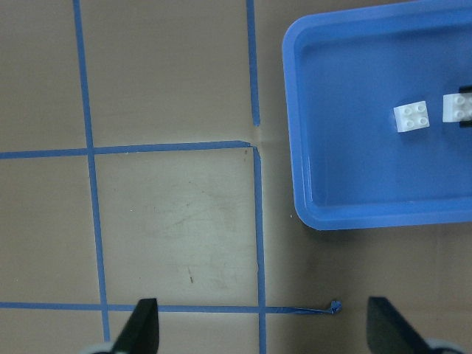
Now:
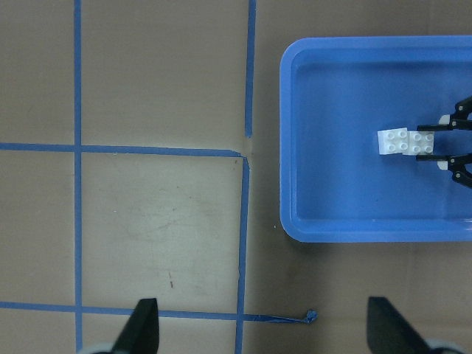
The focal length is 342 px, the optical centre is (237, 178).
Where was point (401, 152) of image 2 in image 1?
[421, 127]
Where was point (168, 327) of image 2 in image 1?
[191, 322]
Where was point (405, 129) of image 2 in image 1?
[423, 102]
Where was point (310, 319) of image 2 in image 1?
[334, 310]
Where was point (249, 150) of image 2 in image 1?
[258, 139]
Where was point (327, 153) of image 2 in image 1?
[340, 136]
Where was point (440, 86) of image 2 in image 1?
[460, 52]
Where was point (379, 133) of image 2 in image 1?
[395, 109]
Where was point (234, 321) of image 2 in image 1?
[256, 314]
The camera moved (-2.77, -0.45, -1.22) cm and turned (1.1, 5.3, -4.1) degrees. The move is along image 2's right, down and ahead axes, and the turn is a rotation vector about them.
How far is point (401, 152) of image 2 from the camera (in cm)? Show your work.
Same point in image 1: (421, 127)
Lens distortion: small
Without the rotation = (421, 127) rotated by (-1.1, -5.3, 4.1) degrees = (384, 147)
Parallax in x = 384 - 401 = -17 px
Pixels from centre = 384 - 237 = 147 px
Depth = (focal length · move right - pixels from centre · move ahead) / parallax = (342 · (-2.77) - 147 · (-1.22)) / (-17) = (-947.34 - (-179.34)) / (-17) = -768 / (-17) = 45.2 cm
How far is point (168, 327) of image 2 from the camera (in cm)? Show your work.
Same point in image 1: (191, 322)
Lens distortion: small
Without the rotation = (191, 322) rotated by (-1.1, -5.3, 4.1) degrees = (147, 328)
Parallax in x = 147 - 168 = -21 px
Pixels from centre = 147 - 237 = -90 px
Depth = (focal length · move right - pixels from centre · move ahead) / parallax = (342 · (-2.77) - (-90) · (-1.22)) / (-21) = (-947.34 - 109.8) / (-21) = -1057.14 / (-21) = 50.3 cm
